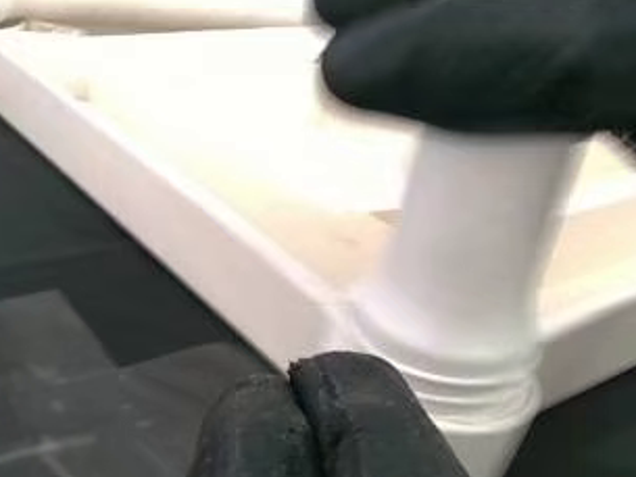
How much distance separates the camera from pixel (107, 5)?
1) 226mm
2) 444mm
Answer:
2)
Which is farther away in this picture, pixel (169, 305) or pixel (232, 419)?
1) pixel (232, 419)
2) pixel (169, 305)
Answer:
2)
which is nearer, pixel (447, 36) or pixel (105, 438)
1) pixel (105, 438)
2) pixel (447, 36)
Answer:
2)
